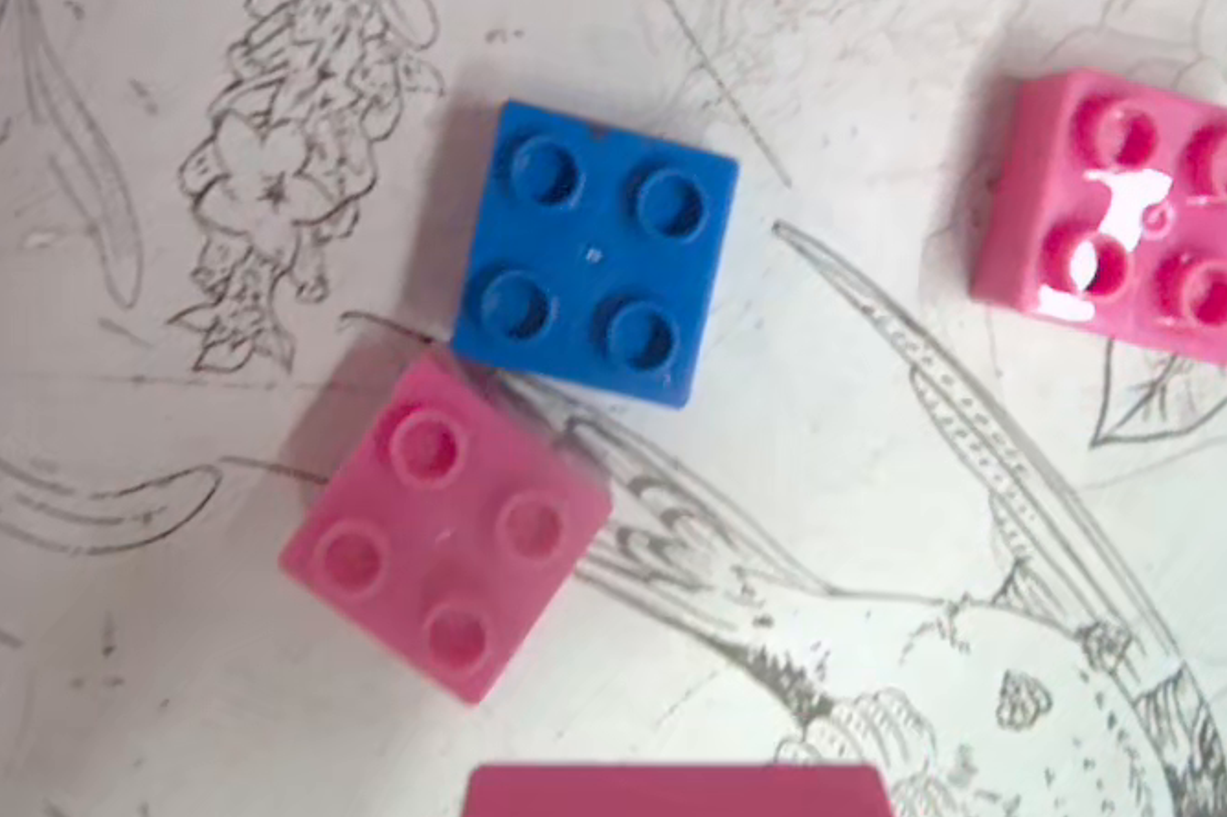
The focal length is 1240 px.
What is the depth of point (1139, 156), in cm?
16.2
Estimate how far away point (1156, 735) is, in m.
0.190
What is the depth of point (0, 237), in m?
0.171
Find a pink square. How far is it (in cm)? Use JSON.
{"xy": [1130, 213], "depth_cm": 16.5}
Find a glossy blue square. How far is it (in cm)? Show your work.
Position in the image: (603, 213)
Edge pixels: (475, 227), (713, 282)
Apparent size = sqrt((713 - 475)^2 + (282 - 227)^2) = 244 px
Actual size ≈ 3.1 cm
Distance = focal length * actual size / apparent size = 1240 * 3.1 / 244 = 15.8 cm
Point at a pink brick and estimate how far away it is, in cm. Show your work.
Position in the image: (456, 518)
Edge pixels: (373, 635), (523, 424)
Apparent size = sqrt((523 - 373)^2 + (635 - 424)^2) = 259 px
Actual size ≈ 3.2 cm
Distance = focal length * actual size / apparent size = 1240 * 3.2 / 259 = 15.3 cm
